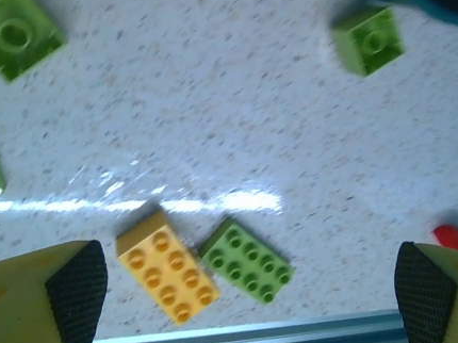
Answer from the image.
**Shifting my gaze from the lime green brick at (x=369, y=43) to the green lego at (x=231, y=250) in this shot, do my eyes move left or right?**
left

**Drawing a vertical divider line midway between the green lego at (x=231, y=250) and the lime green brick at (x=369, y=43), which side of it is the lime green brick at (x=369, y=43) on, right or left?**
right

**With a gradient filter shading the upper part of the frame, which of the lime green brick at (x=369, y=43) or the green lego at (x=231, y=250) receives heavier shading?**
the lime green brick

